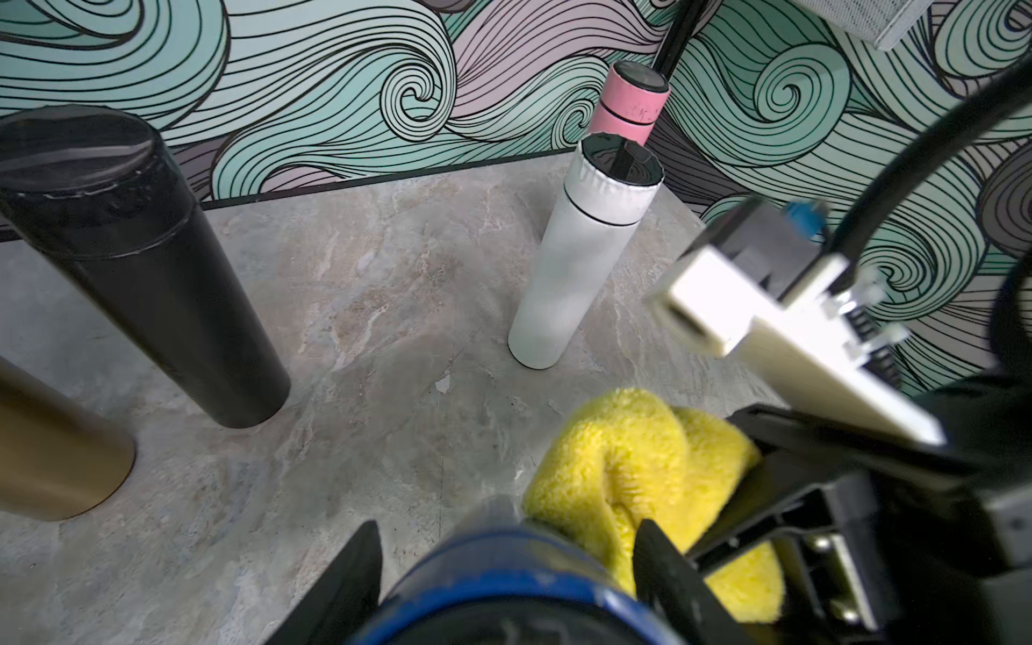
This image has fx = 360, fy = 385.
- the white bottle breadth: 6.0 centimeters
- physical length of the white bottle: 22.7 centimeters
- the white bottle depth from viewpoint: 23.7 centimeters
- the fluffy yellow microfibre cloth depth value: 11.8 centimeters
